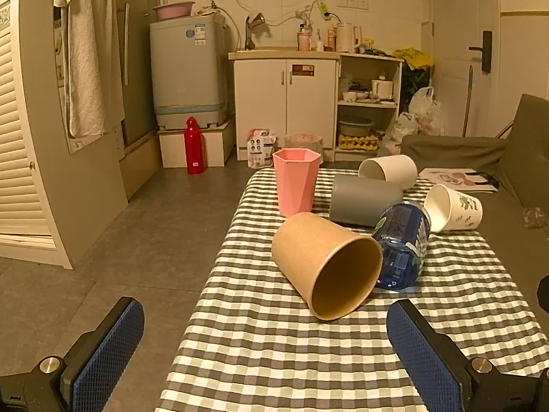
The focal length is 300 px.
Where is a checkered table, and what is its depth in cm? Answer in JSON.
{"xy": [315, 382], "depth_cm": 22.0}
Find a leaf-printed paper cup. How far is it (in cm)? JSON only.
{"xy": [454, 207], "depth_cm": 37.4}
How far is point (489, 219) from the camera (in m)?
0.81
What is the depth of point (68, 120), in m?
1.05
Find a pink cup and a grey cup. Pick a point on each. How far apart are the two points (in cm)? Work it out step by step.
Pink cup: pixel (297, 181), depth ≈ 42.8 cm
Grey cup: pixel (362, 201), depth ≈ 40.5 cm
Difference in the image plane ≈ 9.5 cm
Depth difference = 42.8 - 40.5 = 2.3 cm
Total distance = sqrt(difference in the image plane^2 + depth difference^2) = sqrt(9.5^2 + 2.3^2) = 9.8 cm
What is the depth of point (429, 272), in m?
0.33
